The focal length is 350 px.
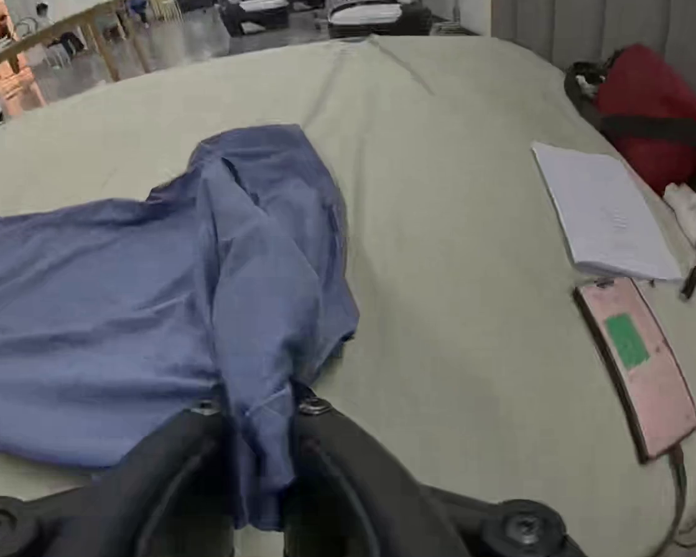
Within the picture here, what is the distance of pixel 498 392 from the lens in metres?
0.234

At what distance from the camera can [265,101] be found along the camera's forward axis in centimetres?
55.6

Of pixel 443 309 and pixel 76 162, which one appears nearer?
pixel 443 309

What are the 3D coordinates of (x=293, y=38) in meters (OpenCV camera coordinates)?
(-0.386, -2.141, 2.662)

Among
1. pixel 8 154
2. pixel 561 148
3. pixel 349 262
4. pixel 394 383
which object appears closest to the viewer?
pixel 394 383

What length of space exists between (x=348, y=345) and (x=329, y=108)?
0.406 meters

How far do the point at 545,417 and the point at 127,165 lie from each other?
22.63 inches

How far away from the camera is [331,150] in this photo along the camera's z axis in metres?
0.430

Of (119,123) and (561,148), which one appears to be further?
(119,123)

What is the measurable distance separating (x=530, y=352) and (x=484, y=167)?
23.9 centimetres

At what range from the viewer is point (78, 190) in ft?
1.302

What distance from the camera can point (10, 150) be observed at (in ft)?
1.828

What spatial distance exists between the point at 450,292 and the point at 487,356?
0.204 ft

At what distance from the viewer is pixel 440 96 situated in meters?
0.537

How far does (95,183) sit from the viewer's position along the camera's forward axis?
405mm

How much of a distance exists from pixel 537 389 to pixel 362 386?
0.129m

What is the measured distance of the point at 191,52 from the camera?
2805 mm

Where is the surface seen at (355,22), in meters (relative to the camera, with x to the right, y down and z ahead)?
(0.136, -1.613, 1.882)

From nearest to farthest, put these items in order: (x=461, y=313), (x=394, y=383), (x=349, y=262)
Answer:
1. (x=394, y=383)
2. (x=461, y=313)
3. (x=349, y=262)

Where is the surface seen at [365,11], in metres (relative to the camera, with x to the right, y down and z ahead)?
(0.212, -1.700, 1.870)

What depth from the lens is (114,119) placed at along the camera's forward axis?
0.579m

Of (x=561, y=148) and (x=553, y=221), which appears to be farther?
(x=561, y=148)

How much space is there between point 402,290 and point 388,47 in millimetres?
768
